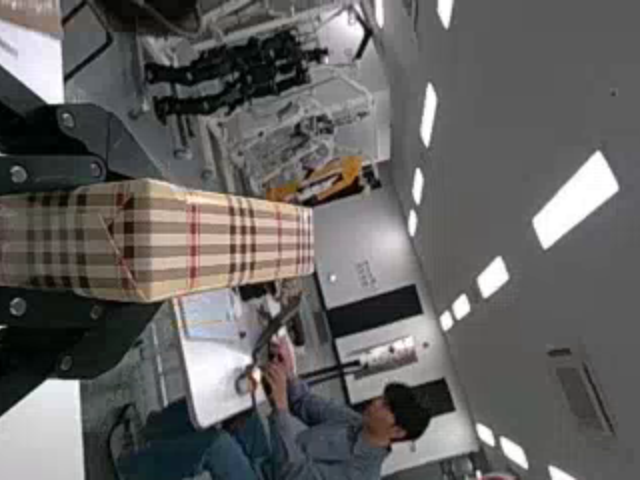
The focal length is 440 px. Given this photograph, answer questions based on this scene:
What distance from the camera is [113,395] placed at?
193.3 centimetres

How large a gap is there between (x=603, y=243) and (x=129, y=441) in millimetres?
2876

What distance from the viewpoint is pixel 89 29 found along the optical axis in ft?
8.353

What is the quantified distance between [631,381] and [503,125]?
2.215 metres

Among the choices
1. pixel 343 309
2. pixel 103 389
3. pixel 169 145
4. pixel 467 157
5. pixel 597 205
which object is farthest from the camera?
pixel 343 309

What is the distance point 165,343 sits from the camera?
238.4 cm

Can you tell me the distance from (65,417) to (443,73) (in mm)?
5155

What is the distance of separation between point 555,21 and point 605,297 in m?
1.821

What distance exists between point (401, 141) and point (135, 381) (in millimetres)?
7003

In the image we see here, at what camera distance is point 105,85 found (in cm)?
267.5

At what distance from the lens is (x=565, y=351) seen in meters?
3.693

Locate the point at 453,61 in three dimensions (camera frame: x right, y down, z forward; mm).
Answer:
(1388, -1867, 4426)

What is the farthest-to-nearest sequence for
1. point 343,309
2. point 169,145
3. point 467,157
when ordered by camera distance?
point 343,309 > point 467,157 > point 169,145

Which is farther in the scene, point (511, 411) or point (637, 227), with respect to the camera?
point (511, 411)

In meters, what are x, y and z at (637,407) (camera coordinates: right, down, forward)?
(2.150, 1.136, 2.806)

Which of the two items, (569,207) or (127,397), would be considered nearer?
(127,397)

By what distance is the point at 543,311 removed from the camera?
396.9cm

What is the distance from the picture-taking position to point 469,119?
4.468m

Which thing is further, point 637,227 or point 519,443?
point 519,443

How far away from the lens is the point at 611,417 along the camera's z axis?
10.565ft

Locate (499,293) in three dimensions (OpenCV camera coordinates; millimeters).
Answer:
(2152, 637, 5094)

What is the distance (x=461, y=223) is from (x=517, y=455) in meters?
3.546

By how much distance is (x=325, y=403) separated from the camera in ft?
6.254
